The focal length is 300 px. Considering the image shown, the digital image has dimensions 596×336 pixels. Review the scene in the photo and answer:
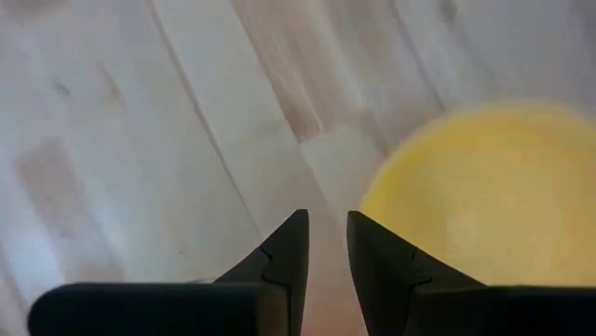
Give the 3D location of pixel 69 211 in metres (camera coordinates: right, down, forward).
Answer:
(-0.150, 0.026, 0.195)

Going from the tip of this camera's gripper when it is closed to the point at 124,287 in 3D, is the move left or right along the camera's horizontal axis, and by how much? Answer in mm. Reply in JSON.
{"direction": "left", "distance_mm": 32}

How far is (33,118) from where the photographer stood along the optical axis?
0.20 meters

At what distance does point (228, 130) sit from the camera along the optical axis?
0.587 ft

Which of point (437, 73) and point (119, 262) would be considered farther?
point (119, 262)

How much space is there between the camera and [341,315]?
17.5 centimetres

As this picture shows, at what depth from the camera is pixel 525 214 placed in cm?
15.7

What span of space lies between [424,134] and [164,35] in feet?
0.53

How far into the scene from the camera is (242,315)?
37 mm

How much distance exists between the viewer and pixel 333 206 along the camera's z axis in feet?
0.57

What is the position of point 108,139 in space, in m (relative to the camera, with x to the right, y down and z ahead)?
(-0.121, -0.020, 0.189)

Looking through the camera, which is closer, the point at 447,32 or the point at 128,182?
the point at 447,32

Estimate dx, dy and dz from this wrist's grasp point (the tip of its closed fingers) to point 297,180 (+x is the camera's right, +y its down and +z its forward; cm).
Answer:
(-1.2, -1.3, 6.6)

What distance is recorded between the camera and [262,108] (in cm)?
17.6

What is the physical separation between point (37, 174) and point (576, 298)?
0.858ft

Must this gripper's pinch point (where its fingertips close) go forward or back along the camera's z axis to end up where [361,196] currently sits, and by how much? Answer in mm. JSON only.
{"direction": "forward", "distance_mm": 61}

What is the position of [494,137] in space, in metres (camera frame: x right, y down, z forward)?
(0.101, -0.017, 0.157)

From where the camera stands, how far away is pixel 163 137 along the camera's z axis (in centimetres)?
18.4

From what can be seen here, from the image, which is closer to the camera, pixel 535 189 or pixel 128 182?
pixel 535 189

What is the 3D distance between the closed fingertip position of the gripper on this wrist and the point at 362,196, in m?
0.07

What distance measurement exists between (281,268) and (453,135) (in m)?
0.13

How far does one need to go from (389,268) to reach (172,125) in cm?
15.9

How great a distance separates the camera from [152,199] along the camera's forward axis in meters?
0.19

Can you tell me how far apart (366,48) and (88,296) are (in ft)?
0.55

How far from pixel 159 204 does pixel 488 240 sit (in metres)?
0.19
